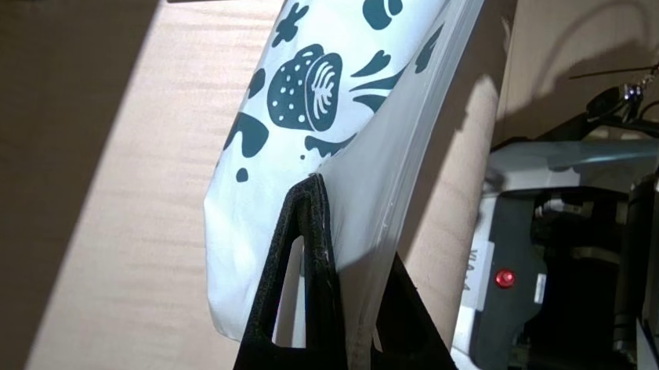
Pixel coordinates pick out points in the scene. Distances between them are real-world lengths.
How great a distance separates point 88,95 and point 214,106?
0.259ft

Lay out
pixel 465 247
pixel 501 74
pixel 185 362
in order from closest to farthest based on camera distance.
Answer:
pixel 185 362 < pixel 465 247 < pixel 501 74

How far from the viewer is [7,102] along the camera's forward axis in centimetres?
29.6

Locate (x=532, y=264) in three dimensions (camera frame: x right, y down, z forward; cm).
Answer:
(28.5, 11.6, 75.2)

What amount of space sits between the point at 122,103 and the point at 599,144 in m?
0.74

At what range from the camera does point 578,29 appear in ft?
3.71

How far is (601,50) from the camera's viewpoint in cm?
111.3

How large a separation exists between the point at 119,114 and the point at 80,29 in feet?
0.22

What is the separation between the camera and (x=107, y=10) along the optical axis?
31.2 centimetres

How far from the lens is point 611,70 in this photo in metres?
1.10

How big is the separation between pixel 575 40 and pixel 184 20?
1026mm

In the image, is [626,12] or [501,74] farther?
[626,12]

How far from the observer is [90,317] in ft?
0.82

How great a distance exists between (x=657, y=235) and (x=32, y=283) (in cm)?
45.9

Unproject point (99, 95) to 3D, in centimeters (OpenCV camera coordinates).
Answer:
(-13.7, -5.3, 29.4)

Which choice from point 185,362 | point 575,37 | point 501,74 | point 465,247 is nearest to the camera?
point 185,362

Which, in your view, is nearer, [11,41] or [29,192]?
[29,192]

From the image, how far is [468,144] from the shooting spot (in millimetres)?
282

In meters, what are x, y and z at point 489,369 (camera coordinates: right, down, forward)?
(0.216, 0.256, 0.710)

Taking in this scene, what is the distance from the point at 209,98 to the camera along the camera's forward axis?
290 millimetres

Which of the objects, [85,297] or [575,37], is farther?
[575,37]

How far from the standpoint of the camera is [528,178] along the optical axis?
0.79m

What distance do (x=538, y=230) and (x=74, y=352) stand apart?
29.10 inches
